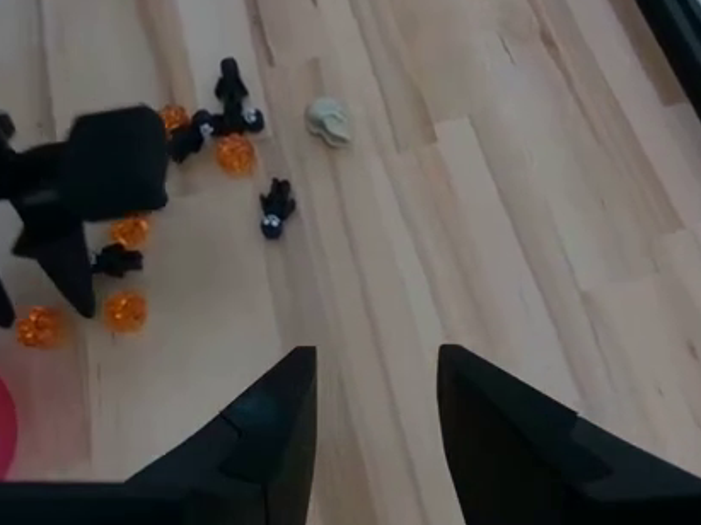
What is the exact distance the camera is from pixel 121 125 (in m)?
0.24

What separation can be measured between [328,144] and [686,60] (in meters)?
0.23

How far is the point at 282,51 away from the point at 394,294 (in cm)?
18.0

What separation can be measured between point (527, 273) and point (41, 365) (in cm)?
27.6

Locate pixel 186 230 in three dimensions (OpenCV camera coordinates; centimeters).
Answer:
(-9.7, -1.9, 32.8)

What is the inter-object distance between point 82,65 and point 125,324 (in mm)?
185

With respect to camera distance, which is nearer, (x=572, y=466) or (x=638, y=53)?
(x=572, y=466)

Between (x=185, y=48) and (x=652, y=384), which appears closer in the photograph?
(x=652, y=384)

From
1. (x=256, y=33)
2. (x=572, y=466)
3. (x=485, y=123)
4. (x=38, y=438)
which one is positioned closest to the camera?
(x=572, y=466)

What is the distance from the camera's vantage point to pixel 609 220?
33.0 centimetres

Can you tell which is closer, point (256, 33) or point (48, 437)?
point (48, 437)

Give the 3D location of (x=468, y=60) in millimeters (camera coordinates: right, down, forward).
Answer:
(75, -130, 368)

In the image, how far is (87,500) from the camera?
35 millimetres

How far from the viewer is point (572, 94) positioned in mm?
359

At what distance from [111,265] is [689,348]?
0.32 meters

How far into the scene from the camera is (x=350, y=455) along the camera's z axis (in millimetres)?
286

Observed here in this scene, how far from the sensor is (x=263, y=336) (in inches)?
12.07

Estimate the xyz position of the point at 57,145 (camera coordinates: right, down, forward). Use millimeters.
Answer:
(-130, -52, 242)

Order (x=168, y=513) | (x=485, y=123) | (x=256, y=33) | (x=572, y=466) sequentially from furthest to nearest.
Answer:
1. (x=256, y=33)
2. (x=485, y=123)
3. (x=572, y=466)
4. (x=168, y=513)

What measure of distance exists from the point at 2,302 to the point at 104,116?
0.399ft

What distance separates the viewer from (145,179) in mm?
231

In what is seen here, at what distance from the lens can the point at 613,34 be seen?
0.37 m

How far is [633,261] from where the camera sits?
1.056 ft
